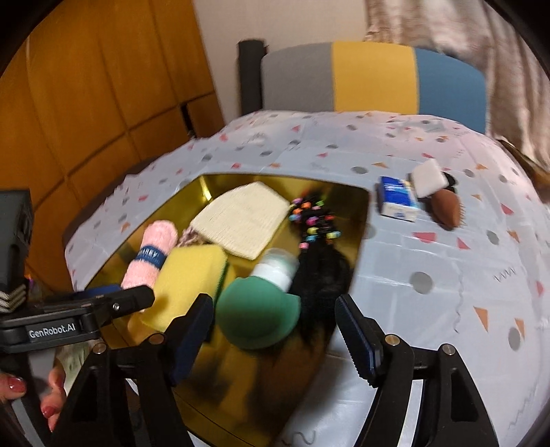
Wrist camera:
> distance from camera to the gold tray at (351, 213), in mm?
approximately 255 millimetres
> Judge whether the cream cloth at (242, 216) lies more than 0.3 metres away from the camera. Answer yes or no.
no
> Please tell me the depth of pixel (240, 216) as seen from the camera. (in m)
approximately 0.254 metres
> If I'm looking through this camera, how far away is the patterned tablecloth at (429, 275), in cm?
approximately 18.9 centimetres
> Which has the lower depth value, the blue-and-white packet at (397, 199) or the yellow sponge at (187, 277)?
the yellow sponge
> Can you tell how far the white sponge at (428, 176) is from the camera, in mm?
approximately 263 millimetres
